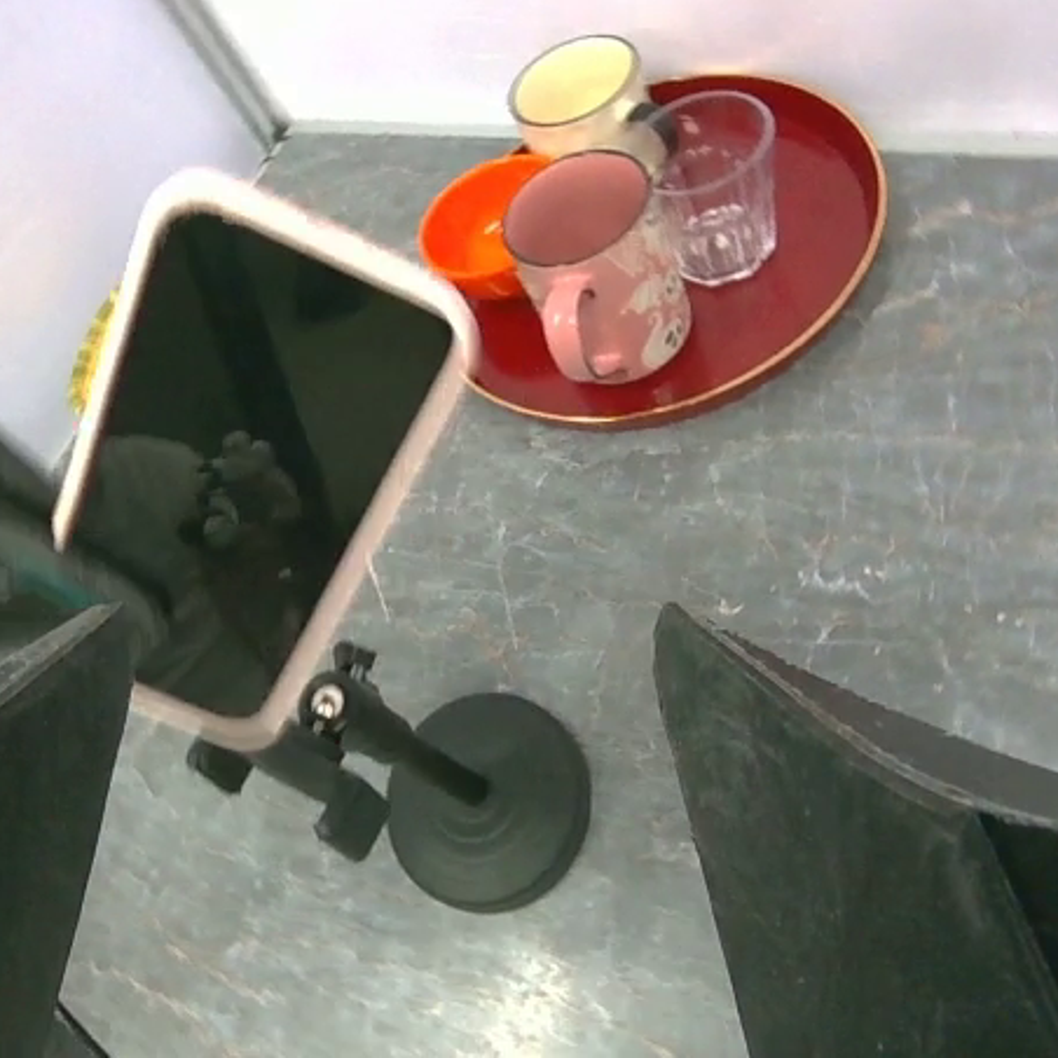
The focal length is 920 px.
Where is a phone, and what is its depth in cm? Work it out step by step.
Pixel: (282, 373)
Edges: (89, 395), (382, 536)
Span in the image = √((382 - 89)² + (536 - 395)²) = 325 px
Physical span ≈ 7.9 cm
Depth = focal length × physical span / span in the image = 920 × 7.9 / 325 = 22.4 cm
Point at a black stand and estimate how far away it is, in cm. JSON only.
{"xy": [485, 811], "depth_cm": 46.5}
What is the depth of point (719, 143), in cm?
56.9
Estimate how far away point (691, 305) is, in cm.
58.9
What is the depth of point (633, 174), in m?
0.499
